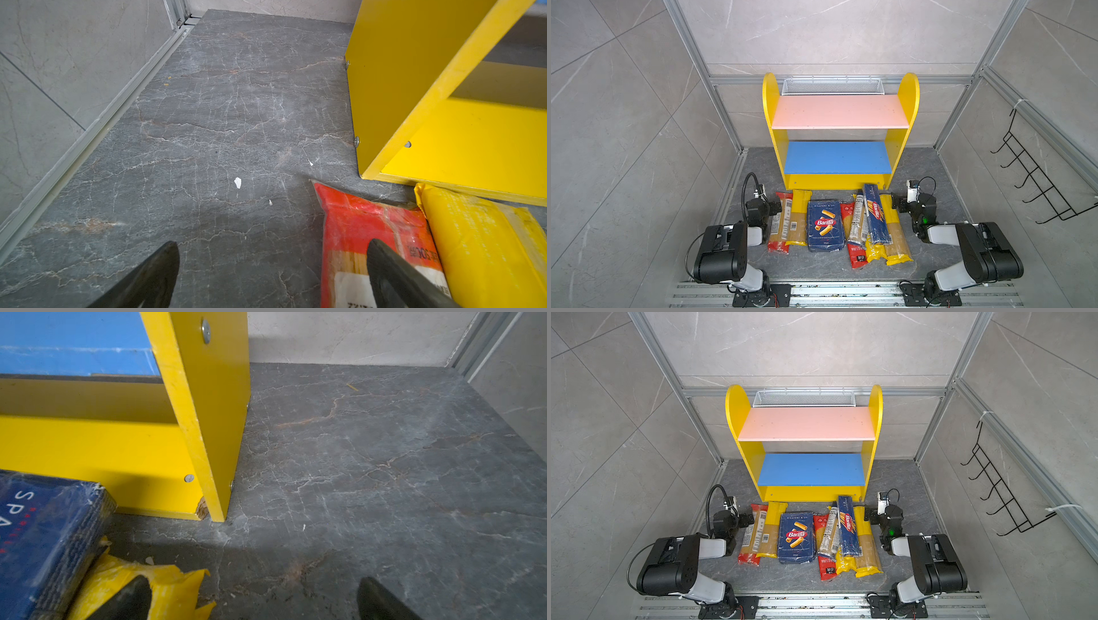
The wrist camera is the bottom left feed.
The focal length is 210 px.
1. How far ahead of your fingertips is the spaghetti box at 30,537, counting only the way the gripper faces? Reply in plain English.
Projected onto the approach axis, the distance from the fingertips to the spaghetti box at 30,537 comes to 3.0 cm.
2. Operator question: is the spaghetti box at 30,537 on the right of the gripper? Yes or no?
No.
